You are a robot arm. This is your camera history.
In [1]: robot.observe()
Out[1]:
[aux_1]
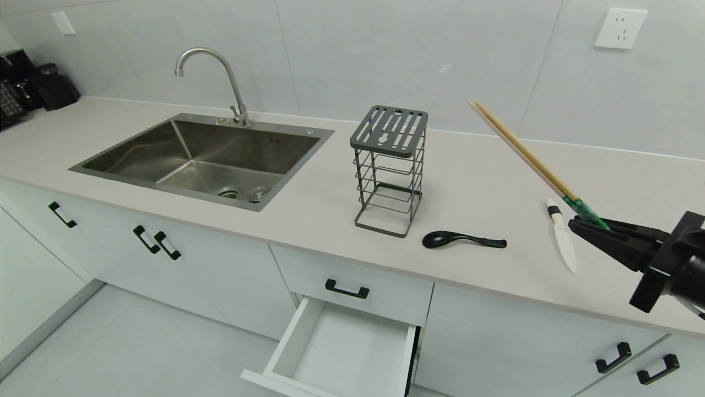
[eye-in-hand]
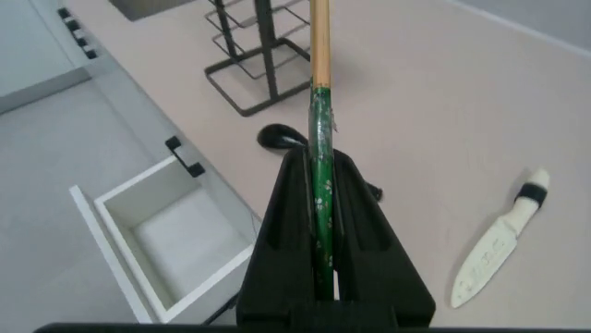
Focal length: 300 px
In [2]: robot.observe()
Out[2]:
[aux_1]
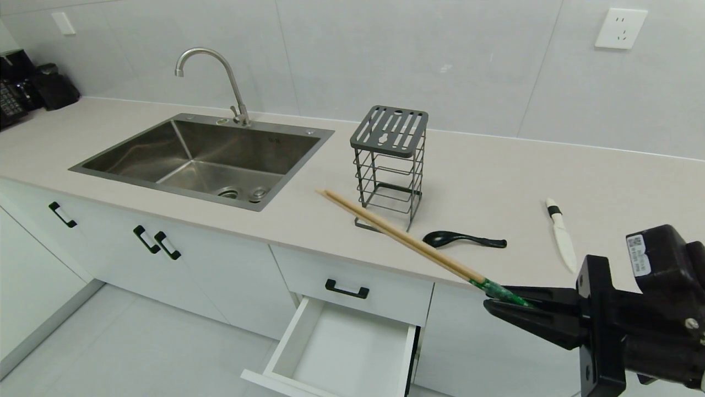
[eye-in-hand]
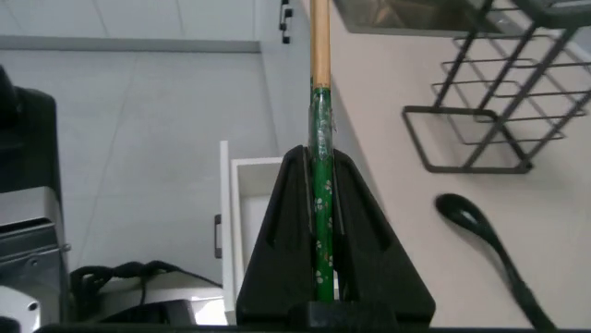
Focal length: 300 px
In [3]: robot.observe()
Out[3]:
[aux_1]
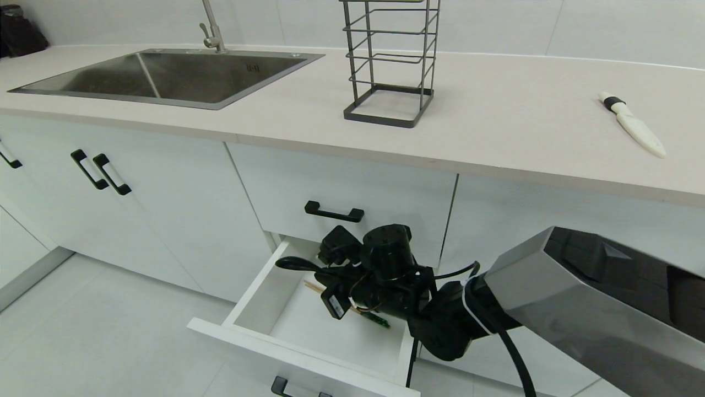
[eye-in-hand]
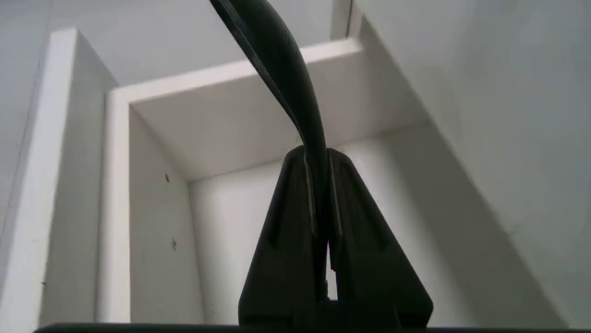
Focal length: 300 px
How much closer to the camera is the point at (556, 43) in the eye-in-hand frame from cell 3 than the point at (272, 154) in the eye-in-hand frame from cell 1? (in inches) 11.4 inches
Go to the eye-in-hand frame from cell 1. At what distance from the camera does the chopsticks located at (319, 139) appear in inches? about 4.5 inches
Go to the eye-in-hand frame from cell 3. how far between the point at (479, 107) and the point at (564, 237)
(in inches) about 2.2 inches
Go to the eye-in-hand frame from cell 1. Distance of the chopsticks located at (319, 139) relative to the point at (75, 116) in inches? about 70.5 inches
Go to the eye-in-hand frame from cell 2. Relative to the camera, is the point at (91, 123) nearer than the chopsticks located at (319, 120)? no
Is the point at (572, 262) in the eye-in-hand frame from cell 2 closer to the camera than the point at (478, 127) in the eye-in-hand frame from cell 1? yes
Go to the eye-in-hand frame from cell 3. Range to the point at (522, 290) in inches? about 10.8 inches
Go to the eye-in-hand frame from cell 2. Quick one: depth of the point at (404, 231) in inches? about 13.0 inches
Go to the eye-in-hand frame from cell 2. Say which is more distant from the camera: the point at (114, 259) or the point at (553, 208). the point at (114, 259)
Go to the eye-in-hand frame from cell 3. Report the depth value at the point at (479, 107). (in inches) about 5.1 inches
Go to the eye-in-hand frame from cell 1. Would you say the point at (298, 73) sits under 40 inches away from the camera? yes
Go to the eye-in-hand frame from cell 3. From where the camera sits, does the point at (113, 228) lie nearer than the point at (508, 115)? no
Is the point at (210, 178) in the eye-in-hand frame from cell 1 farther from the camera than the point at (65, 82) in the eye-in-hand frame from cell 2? no
